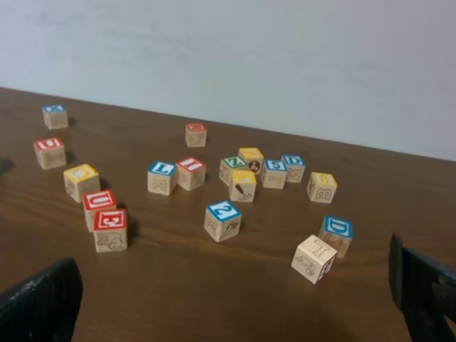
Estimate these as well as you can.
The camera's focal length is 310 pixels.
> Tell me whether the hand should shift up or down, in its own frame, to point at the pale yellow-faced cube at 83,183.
Down.
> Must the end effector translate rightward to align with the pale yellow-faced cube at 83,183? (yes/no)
No.
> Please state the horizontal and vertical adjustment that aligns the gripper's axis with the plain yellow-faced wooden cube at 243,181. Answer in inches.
Right by 0.6 in, down by 4.2 in.
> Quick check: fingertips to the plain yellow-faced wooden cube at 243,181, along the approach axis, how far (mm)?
282 mm.
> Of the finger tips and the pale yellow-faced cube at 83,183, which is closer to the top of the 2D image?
The pale yellow-faced cube at 83,183.
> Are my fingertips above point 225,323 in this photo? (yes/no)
Yes.
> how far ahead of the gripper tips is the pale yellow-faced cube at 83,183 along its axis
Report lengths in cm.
24.3 cm.
